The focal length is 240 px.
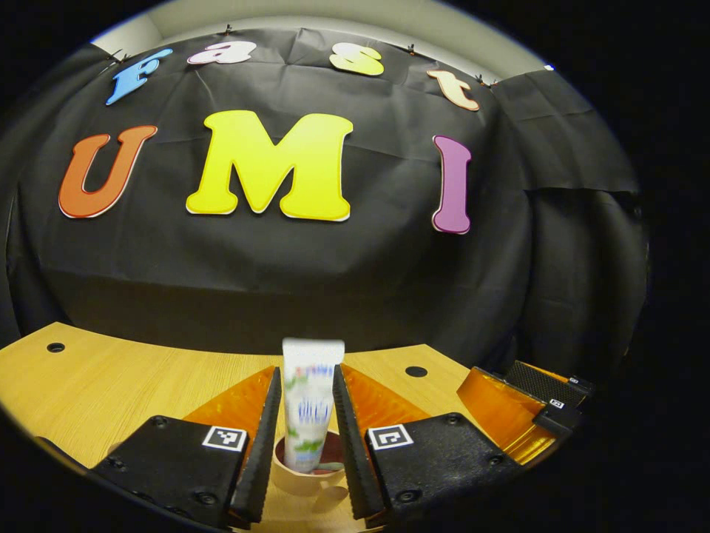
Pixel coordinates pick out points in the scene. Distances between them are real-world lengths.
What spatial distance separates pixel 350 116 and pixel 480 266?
23.34 inches

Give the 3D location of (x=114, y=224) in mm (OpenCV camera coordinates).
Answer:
(-506, -112, 300)

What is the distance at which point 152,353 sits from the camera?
1.102 ft

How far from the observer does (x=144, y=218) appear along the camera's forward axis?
0.337 m

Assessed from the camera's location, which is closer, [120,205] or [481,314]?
[120,205]

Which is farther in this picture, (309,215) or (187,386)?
(309,215)

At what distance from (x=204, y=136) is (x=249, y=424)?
58.1 cm

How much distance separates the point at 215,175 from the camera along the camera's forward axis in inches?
15.50

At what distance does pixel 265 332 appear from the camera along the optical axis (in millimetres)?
467

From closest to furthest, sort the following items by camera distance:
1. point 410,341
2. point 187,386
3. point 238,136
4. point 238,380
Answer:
point 187,386 → point 238,380 → point 238,136 → point 410,341

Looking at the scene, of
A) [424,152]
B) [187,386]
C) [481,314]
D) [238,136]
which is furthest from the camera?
[481,314]

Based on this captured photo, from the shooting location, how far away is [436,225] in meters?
0.573

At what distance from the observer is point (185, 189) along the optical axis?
1.224 ft

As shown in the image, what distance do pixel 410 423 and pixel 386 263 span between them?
483 mm

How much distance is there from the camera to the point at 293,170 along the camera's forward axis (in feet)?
1.489

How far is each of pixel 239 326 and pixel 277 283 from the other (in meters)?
0.139

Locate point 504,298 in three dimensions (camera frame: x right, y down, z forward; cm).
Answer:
(51.6, 11.6, 68.5)

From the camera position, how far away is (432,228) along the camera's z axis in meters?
0.576

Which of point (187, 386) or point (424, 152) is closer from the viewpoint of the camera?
point (187, 386)

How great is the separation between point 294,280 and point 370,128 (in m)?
0.467

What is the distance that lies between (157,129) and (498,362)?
1.382m

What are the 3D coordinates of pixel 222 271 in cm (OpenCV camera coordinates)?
(-25.9, 1.0, 41.4)

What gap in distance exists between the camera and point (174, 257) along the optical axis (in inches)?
14.65
